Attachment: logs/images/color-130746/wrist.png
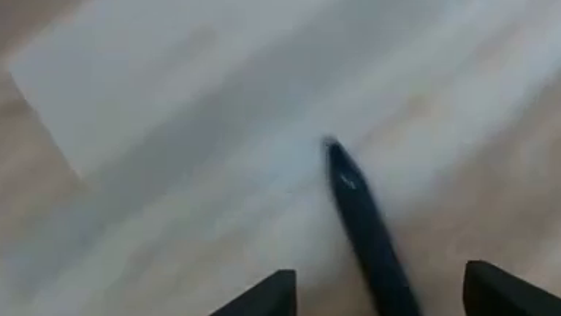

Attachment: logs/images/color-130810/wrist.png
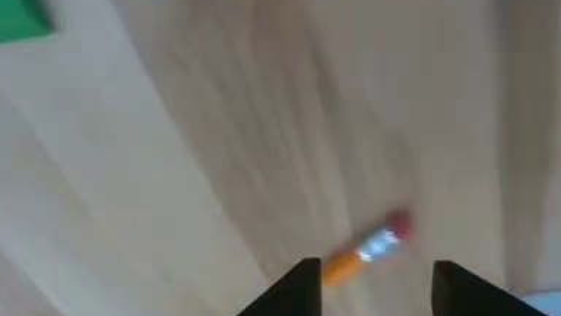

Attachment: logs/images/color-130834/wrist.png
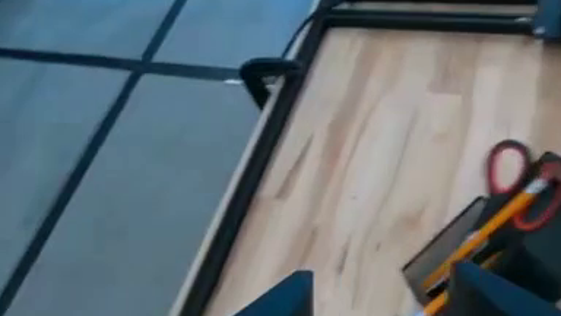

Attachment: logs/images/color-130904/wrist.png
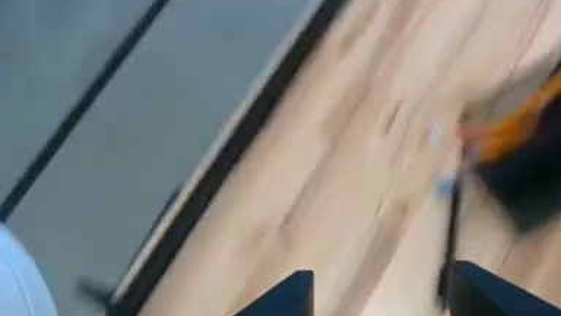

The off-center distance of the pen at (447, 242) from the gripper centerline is 9.6 cm right.
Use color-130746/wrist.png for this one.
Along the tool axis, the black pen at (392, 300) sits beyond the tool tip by 0.8 cm.
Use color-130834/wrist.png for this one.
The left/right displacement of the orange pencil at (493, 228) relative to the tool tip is 11.5 cm right.
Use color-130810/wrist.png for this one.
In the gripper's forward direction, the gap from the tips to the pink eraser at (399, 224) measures 4.9 cm.
